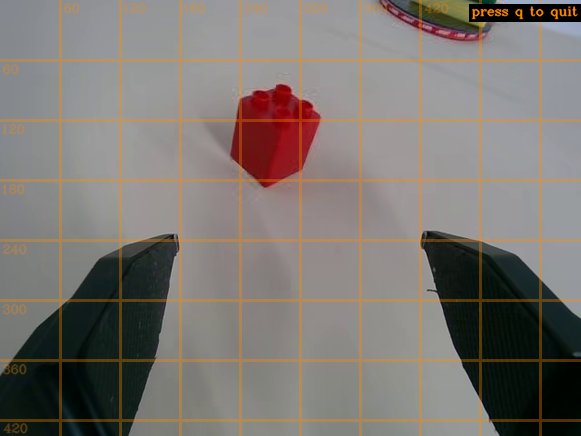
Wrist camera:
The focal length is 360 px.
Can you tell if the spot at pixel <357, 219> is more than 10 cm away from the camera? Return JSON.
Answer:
{"value": true}
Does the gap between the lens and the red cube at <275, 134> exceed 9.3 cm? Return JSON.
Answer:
{"value": true}
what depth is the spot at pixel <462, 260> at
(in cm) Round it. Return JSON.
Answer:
{"value_cm": 8}
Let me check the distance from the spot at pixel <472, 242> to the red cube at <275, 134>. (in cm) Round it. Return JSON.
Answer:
{"value_cm": 11}
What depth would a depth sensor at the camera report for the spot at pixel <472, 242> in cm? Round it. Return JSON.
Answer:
{"value_cm": 9}
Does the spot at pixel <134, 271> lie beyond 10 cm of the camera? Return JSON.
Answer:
{"value": false}
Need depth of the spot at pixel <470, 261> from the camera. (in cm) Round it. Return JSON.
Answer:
{"value_cm": 8}
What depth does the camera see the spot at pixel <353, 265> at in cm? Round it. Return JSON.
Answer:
{"value_cm": 18}
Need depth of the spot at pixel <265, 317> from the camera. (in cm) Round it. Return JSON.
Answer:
{"value_cm": 15}
